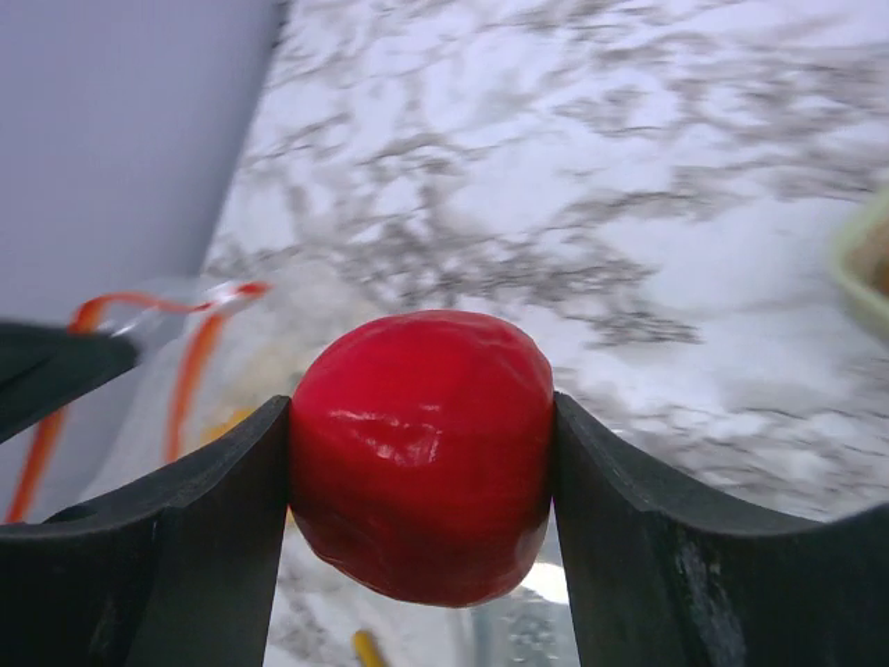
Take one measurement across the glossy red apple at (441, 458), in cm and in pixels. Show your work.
Physical size ≈ 6.0 cm
Edge pixels: (290, 453), (547, 462)
Size in pixels = √((547 - 290)² + (462 - 453)²) = 257 px
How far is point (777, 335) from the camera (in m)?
0.319
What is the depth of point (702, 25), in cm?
38.4
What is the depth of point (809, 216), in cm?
32.3
